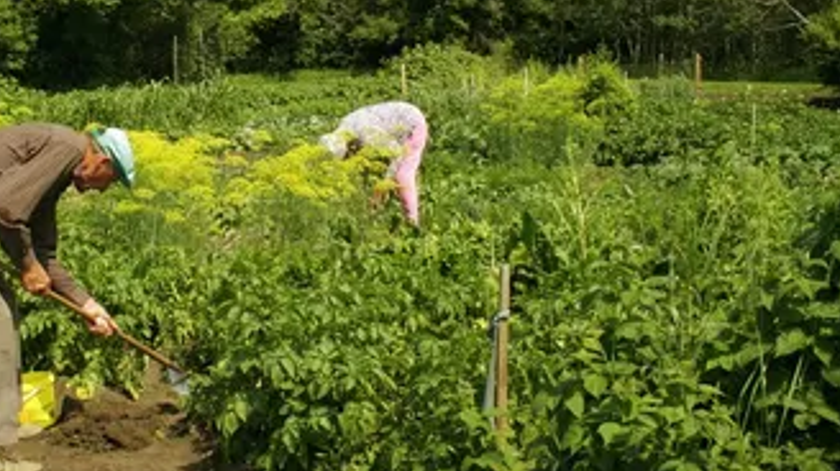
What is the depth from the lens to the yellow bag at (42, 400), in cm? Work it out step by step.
Edge pixels: (40, 370), (40, 429)
Real size parallel to the image plane ≈ 32.6 cm
Size in the image = 429 - 370 = 59 px
Focal length ≈ 1220 px
Depth = focal length * real size / size in the image = 1220 * 32.6 / 59 = 674.1 cm
